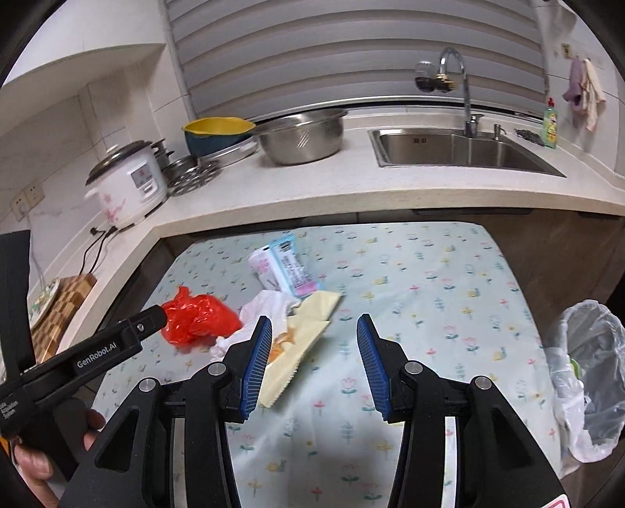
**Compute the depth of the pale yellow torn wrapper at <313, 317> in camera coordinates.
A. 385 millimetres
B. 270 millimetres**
B

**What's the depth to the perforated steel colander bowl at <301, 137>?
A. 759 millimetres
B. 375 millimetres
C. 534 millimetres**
C

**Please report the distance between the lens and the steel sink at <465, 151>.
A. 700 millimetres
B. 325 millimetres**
A

